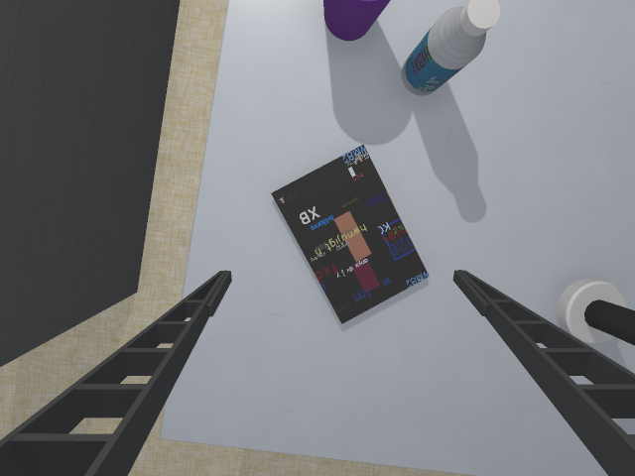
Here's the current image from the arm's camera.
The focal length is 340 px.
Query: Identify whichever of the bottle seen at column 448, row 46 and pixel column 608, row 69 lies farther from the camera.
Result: Pixel column 608, row 69
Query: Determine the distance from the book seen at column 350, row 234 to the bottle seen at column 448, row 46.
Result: 22.9 cm
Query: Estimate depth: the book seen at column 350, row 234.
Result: 43.8 cm
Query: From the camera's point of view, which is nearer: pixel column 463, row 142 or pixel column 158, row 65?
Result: Pixel column 463, row 142
